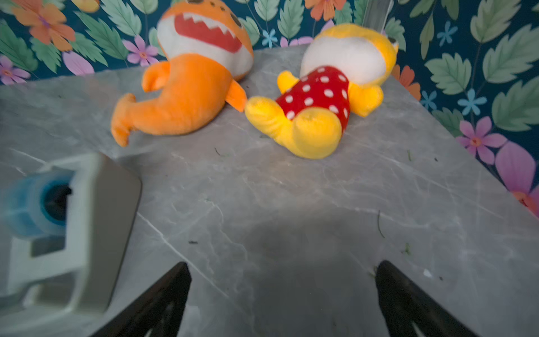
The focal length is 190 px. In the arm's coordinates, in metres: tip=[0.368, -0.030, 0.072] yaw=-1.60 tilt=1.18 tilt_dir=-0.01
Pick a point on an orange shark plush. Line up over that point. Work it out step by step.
Orange shark plush: at (203, 36)
Where the gripper would land: (281, 293)
Error right in the image ≈ -0.088 m
Error up in the image ≈ 0.233 m
Image right, in the arm's axes = (cos(yaw), sin(yaw)) = (cos(-1.60), sin(-1.60)) = (-0.029, -1.000)
Image up, in the arm's axes = (-sin(yaw), cos(yaw)) = (1.000, -0.029)
Move = error right * image right + error up * image up = -0.088 * (-0.029, -1.000) + 0.233 * (1.000, -0.029) = (0.236, 0.081) m
Target = tip + move = (0.368, -0.030) + (0.236, 0.081) = (0.604, 0.051) m
Length of the move = sqrt(0.236^2 + 0.081^2) = 0.250 m
Lined up already (within 0.02 m)? 0.250 >= 0.02, so no
